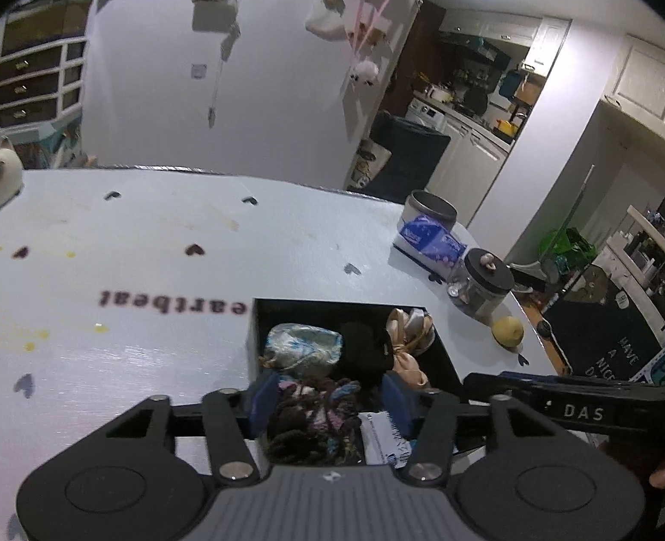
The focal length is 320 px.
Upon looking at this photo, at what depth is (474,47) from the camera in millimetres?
2073

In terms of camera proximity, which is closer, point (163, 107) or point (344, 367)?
point (344, 367)

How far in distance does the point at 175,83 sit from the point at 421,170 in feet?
3.619

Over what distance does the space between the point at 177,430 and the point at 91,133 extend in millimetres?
1361

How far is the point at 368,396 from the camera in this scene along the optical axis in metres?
0.292

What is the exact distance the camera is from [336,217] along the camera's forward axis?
1.946 ft

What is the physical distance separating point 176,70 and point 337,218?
0.881m

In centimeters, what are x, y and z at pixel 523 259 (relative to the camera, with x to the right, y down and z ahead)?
(114.1, -9.2, 167.3)

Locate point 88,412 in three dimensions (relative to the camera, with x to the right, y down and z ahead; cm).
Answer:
(-22.9, 12.5, 21.1)

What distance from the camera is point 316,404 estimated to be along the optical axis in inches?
8.70

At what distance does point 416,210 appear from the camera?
623mm

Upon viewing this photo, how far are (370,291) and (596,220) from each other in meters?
1.959

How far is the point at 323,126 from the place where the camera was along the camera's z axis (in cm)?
114.1

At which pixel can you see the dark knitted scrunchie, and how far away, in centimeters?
(314, 423), 20.9 centimeters

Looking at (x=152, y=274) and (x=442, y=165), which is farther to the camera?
(x=442, y=165)

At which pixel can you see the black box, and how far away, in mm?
(254, 333), 267 mm

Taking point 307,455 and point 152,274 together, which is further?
point 152,274

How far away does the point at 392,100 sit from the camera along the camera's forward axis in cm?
294.9

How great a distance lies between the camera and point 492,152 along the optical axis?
1846mm
